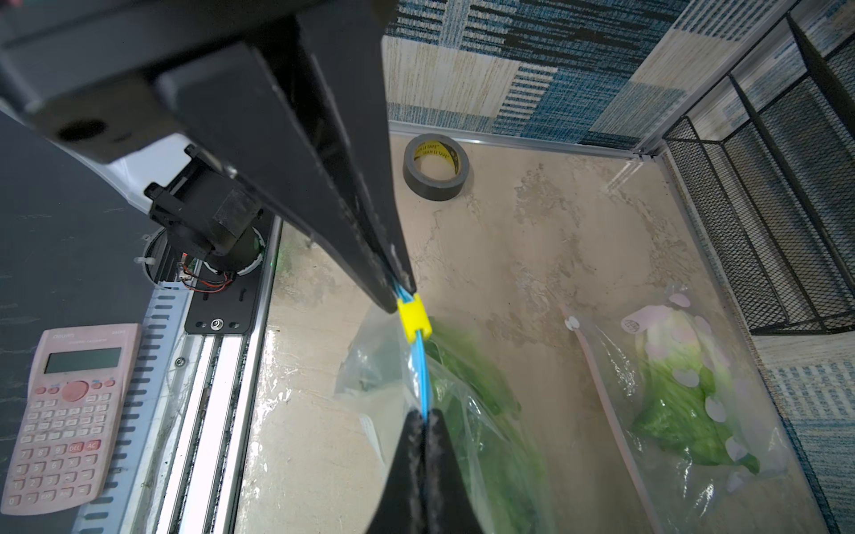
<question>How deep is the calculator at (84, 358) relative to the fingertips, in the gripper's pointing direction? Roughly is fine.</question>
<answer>Around 7 in.</answer>
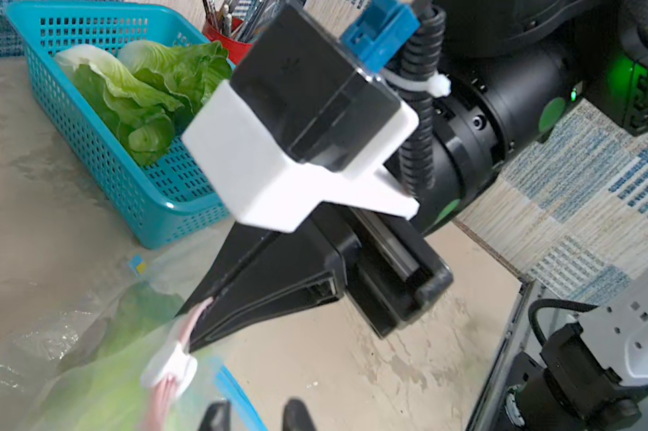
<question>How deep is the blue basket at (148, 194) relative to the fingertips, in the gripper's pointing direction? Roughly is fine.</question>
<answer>Around 12 in.</answer>
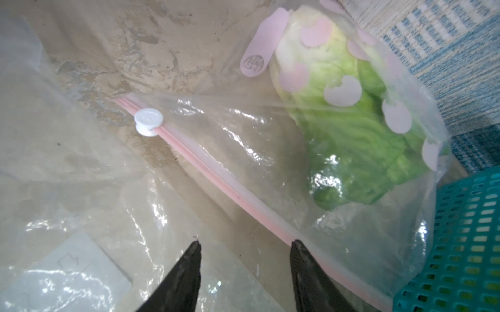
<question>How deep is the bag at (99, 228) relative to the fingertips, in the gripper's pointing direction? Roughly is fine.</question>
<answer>Around 1 in.</answer>
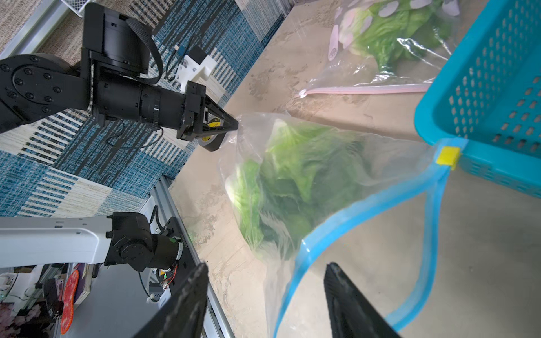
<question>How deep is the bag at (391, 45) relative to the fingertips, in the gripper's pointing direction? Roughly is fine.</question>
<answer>Around 10 in.</answer>
